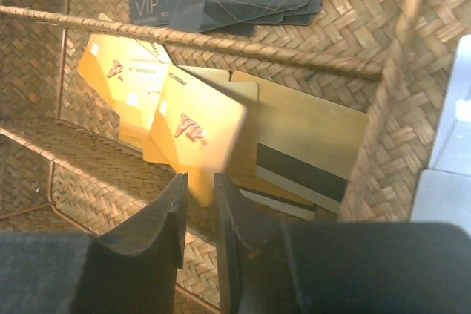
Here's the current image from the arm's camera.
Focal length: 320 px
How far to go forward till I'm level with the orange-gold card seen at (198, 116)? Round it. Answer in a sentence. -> Measured along the approach axis, the fingertips are short of the orange-gold card seen at (198, 116) by 4 centimetres.
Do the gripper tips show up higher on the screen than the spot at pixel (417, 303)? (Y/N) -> Y.
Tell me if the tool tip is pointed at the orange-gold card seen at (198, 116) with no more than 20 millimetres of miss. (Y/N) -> Y
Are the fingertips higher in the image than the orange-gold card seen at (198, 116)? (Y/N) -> N.
